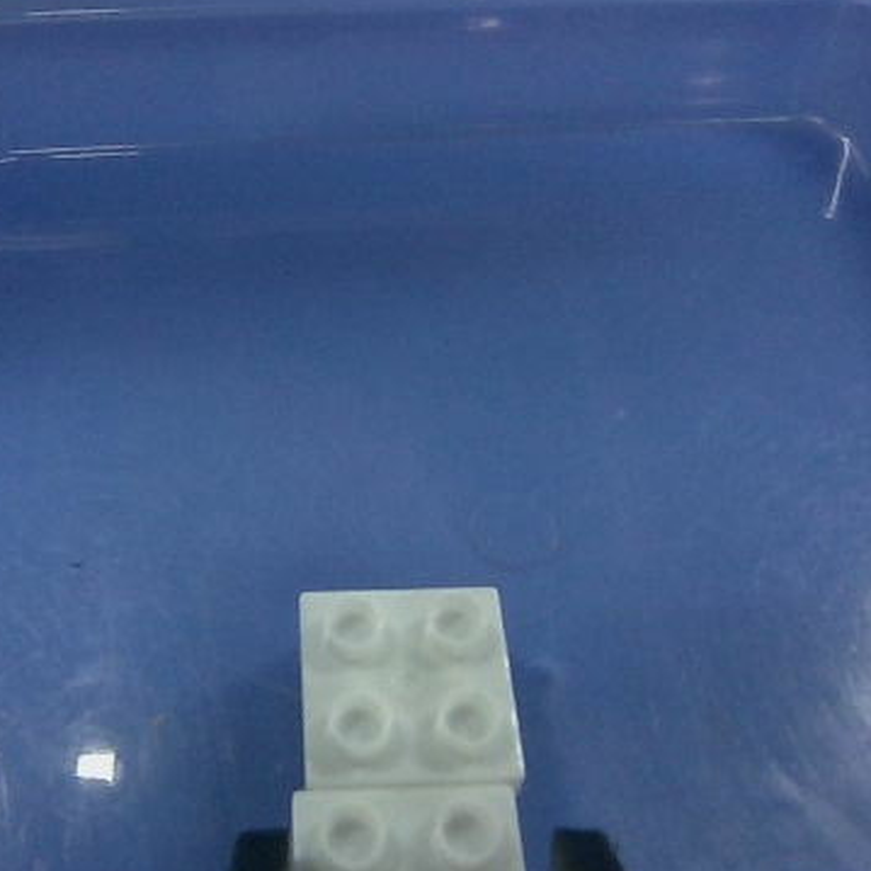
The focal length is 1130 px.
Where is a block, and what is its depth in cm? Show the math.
Location: (406, 668)
Endpoints: (304, 691), (511, 686)
Size in the image = sqrt((511 - 304)**2 + (691 - 686)**2) = 207 px
Actual size ~ 3.2 cm
Depth = focal length * actual size / size in the image = 1130 * 3.2 / 207 = 17.5 cm
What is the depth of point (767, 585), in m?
0.21
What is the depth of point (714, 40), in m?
0.27
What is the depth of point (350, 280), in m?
0.25
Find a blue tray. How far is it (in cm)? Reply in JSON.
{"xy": [658, 304], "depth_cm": 24.9}
